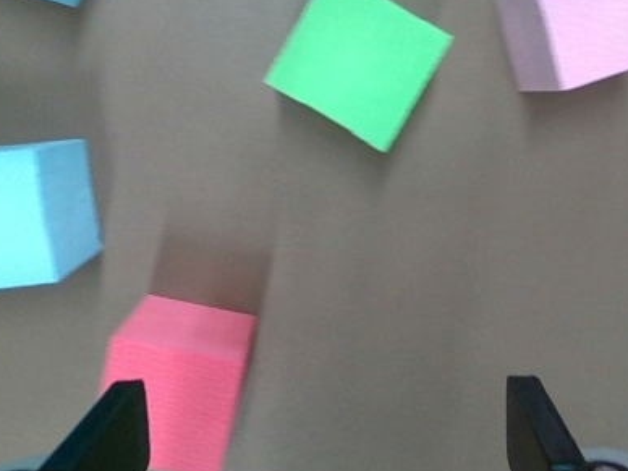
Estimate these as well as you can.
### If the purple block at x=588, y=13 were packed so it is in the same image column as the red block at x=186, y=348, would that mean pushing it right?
No.

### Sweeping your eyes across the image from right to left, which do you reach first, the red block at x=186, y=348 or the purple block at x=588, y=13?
The purple block.

